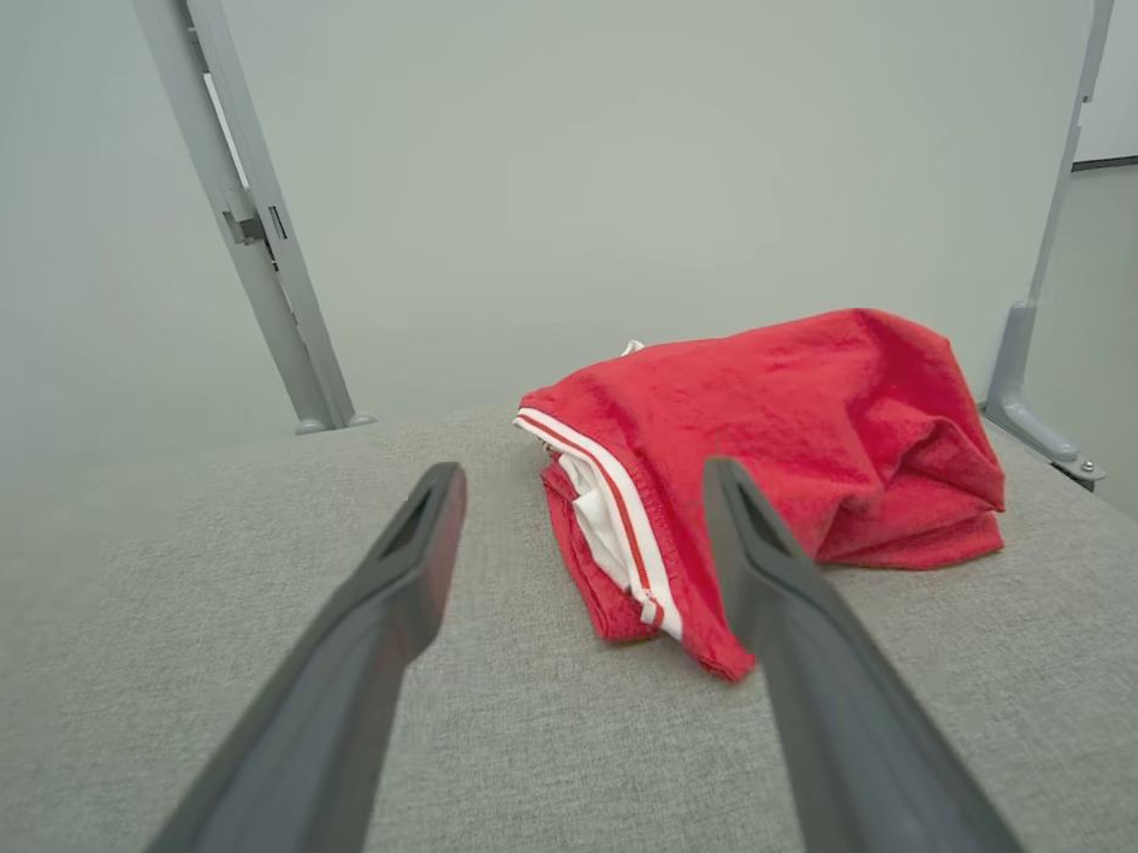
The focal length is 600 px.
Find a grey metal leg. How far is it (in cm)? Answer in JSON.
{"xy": [1013, 354], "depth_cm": 84.1}
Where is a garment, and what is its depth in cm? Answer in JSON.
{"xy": [792, 433], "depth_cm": 25.7}
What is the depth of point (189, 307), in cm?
69.9
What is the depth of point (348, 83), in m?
0.596
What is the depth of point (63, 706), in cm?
24.9
